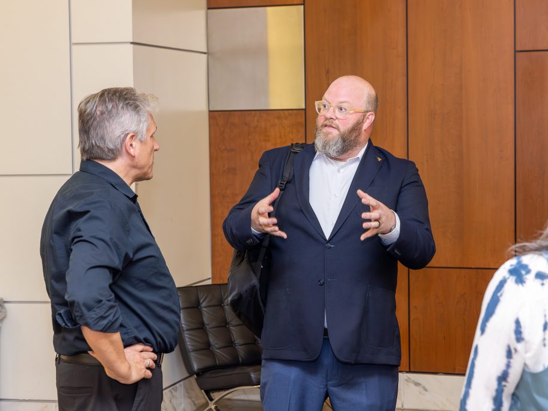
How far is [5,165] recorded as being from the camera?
13.5 ft

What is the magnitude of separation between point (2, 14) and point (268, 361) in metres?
2.68

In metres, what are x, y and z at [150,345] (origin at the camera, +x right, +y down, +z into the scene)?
(-0.41, 0.47, 2.34)

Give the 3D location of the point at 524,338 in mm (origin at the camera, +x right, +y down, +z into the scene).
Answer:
(485, 258, 1347)

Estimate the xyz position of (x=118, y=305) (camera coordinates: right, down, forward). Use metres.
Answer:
(-0.50, 0.32, 2.24)

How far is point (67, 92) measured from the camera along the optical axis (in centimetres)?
404

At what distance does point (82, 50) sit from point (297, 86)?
5.04 feet

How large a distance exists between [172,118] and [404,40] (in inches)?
64.7

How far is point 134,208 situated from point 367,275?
0.94m

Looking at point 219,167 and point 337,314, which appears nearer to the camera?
point 337,314

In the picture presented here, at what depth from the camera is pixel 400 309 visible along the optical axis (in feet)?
15.7

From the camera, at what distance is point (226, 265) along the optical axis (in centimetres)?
502

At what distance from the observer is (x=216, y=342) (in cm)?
444

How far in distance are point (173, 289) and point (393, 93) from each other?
2805mm

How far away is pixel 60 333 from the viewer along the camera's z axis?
2372mm

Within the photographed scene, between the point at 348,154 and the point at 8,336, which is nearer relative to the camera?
the point at 348,154

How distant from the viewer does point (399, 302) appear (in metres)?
4.80

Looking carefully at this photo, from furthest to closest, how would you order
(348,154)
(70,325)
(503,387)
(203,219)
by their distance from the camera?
1. (203,219)
2. (348,154)
3. (70,325)
4. (503,387)

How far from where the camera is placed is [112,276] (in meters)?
2.17

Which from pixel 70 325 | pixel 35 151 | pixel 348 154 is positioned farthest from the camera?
pixel 35 151

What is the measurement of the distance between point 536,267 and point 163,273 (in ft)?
4.35

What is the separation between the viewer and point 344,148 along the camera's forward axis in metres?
2.87

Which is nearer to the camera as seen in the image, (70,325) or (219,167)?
(70,325)
